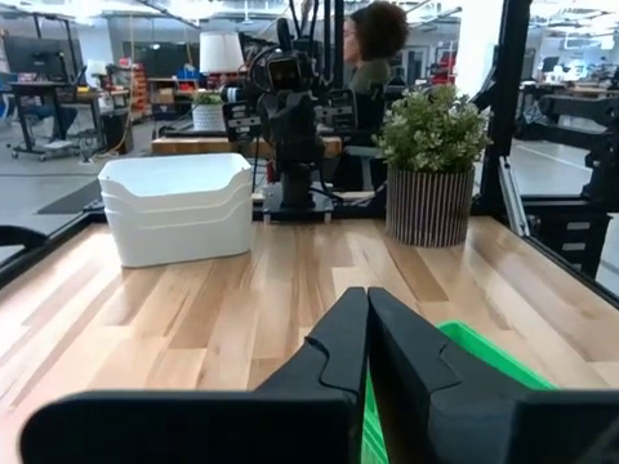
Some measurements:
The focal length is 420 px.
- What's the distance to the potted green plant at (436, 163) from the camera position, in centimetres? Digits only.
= 57.7
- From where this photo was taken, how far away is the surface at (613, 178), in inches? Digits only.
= 30.2
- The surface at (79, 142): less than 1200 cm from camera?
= yes
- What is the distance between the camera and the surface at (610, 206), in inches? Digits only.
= 30.5
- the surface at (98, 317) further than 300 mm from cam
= yes
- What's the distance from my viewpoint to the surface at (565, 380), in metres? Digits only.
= 0.349
